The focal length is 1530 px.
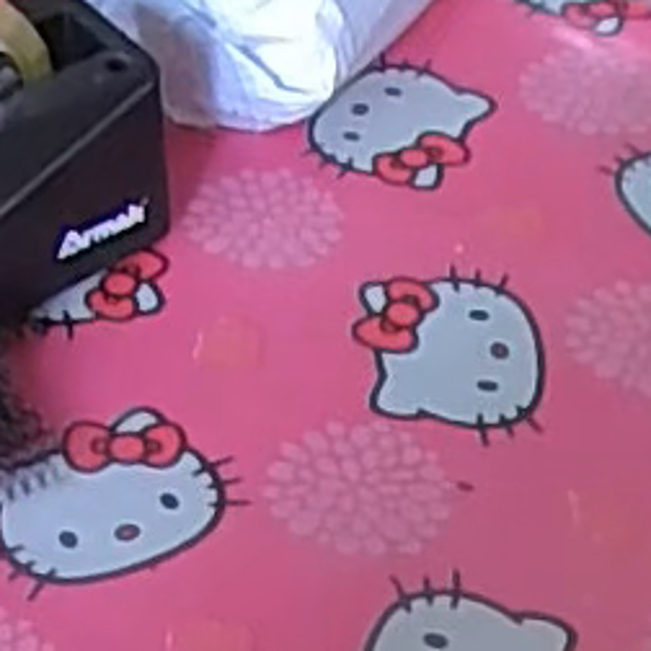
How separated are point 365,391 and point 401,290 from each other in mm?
61

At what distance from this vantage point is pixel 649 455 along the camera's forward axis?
587 millimetres

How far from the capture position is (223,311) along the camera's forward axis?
637 mm

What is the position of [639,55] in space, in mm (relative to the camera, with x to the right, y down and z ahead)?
(151, -130, 762)

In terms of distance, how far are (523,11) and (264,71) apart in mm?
184

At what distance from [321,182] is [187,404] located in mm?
148

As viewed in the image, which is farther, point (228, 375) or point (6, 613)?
point (228, 375)

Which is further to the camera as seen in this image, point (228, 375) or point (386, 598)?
point (228, 375)

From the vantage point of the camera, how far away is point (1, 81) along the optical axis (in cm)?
59.2

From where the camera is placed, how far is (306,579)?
0.540 m

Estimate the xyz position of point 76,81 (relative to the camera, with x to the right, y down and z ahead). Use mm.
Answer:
(-96, -93, 590)

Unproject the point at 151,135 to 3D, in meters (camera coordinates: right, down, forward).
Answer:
(-0.070, -0.076, 0.620)

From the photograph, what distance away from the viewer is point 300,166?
703 mm

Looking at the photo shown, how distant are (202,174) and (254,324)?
101 millimetres

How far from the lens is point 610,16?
31.04 inches

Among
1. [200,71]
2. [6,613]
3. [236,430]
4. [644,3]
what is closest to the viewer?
[6,613]

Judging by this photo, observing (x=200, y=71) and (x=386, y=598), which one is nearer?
(x=386, y=598)

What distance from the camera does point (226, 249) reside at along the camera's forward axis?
26.14 inches

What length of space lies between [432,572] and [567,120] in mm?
270

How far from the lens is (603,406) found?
1.982 ft

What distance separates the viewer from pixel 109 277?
0.645m

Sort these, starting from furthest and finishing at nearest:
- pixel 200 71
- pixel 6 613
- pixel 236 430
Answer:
1. pixel 200 71
2. pixel 236 430
3. pixel 6 613

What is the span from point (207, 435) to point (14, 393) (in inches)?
3.03
